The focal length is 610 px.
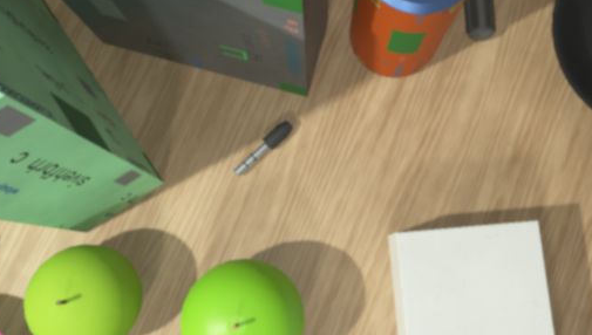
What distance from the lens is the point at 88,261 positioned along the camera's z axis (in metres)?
0.373

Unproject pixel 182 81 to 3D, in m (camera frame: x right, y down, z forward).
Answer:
(-0.081, -0.062, 0.445)

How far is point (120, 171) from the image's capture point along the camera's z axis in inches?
14.07

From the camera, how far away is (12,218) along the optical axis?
323 millimetres

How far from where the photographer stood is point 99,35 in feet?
1.425

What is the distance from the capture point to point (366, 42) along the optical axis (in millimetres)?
397

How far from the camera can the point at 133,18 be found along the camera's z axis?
1.230 ft

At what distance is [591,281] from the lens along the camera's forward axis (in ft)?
1.352

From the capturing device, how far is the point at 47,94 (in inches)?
10.85

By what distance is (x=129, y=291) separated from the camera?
1.242ft

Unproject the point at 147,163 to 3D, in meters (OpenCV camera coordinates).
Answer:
(-0.099, -0.003, 0.416)

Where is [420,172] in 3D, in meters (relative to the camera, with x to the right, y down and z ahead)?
(0.089, 0.004, 0.429)
